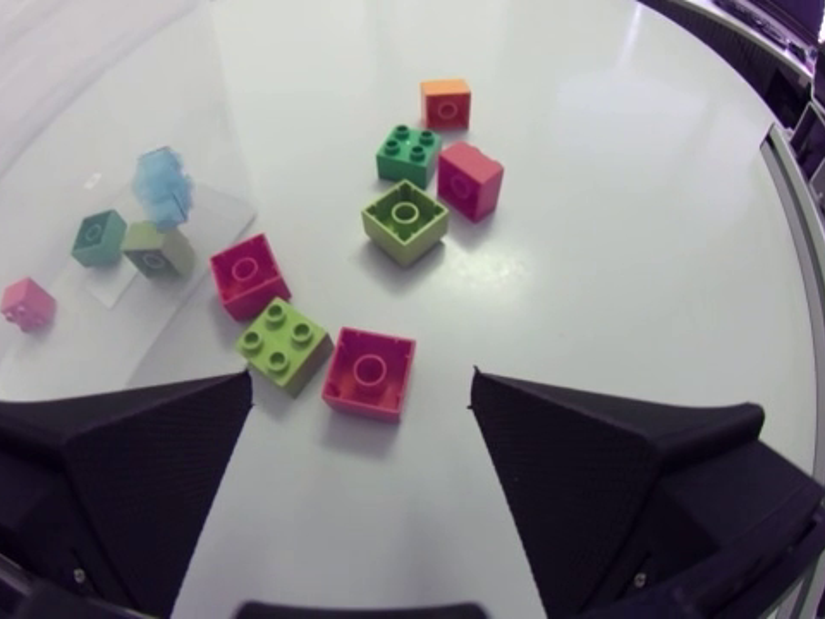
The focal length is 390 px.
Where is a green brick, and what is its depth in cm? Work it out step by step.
Pixel: (286, 346)
Opposite edges: (254, 319), (315, 370)
Span in the image = √((315 - 254)² + (370 - 319)²) = 80 px
Real span ≈ 3.6 cm
Depth = focal length × real span / span in the image = 390 × 3.6 / 80 = 17.6 cm
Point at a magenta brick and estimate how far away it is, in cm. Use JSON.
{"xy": [370, 363], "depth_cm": 15.8}
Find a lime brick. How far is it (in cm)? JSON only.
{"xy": [157, 250], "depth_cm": 16.9}
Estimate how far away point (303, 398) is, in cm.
17.1
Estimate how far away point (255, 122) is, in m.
0.29
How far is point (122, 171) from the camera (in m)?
0.13
